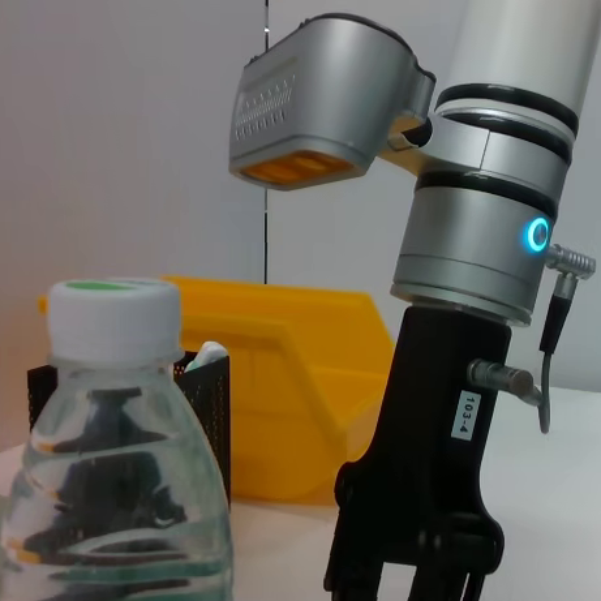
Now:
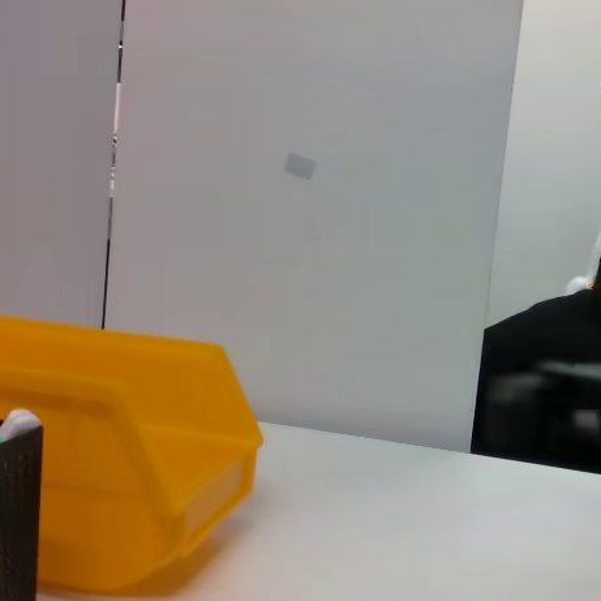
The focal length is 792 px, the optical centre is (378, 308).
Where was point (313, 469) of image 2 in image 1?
hidden
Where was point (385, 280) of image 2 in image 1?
hidden
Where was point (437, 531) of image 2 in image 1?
[576, 458]
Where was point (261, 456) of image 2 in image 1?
hidden
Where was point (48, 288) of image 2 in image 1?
[218, 256]
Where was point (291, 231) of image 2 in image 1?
hidden
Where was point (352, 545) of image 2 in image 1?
[495, 468]
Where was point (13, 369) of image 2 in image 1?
[201, 314]
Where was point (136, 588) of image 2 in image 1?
[309, 498]
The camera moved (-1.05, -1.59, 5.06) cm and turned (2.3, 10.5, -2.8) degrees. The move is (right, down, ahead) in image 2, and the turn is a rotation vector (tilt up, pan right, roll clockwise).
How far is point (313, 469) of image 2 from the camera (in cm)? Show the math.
In image 1: hidden, so can't triangulate
Depth by eye ≈ 67.8 cm
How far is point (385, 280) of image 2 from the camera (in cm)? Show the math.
In image 1: hidden, so can't triangulate
Depth by eye ≈ 80.5 cm
